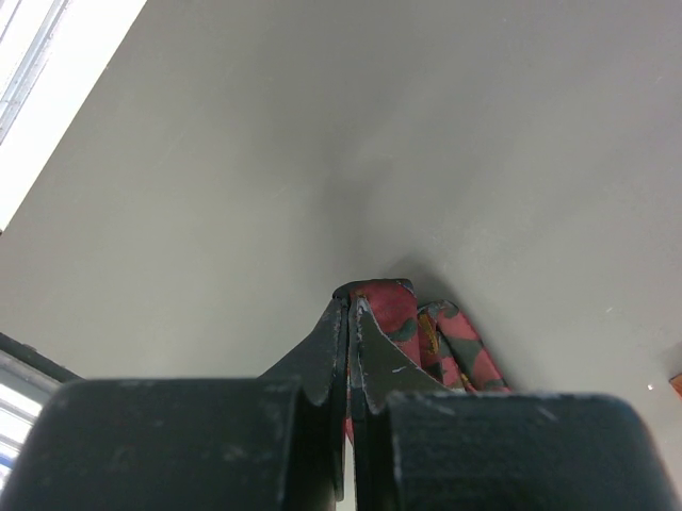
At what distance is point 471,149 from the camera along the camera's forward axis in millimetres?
177

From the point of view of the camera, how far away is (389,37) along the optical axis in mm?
157

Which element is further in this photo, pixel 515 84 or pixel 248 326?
pixel 248 326

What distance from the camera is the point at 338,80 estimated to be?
0.540 feet

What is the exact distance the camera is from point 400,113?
0.170 metres

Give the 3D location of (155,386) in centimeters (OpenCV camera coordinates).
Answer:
(-1.6, 1.1, 3.4)

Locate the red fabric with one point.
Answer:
(387, 319)

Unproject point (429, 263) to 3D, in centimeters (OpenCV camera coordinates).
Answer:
(4.1, 0.4, 20.3)

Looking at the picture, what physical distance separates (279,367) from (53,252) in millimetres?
177

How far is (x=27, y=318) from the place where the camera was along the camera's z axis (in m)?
0.222

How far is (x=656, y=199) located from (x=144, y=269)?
0.804 ft

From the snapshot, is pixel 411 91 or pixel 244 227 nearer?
pixel 411 91

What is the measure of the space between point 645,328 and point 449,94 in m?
0.167

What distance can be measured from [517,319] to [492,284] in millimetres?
27

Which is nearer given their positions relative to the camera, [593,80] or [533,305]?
[593,80]

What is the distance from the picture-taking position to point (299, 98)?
0.168m

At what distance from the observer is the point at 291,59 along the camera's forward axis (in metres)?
0.161

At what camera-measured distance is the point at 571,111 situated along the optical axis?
16.9 cm
